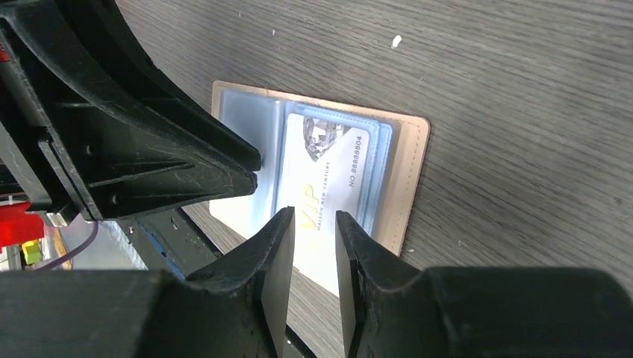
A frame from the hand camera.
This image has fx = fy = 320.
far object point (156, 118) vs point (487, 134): Point (156, 118)
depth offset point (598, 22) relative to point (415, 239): -2.0 inches
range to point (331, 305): 7.6 inches
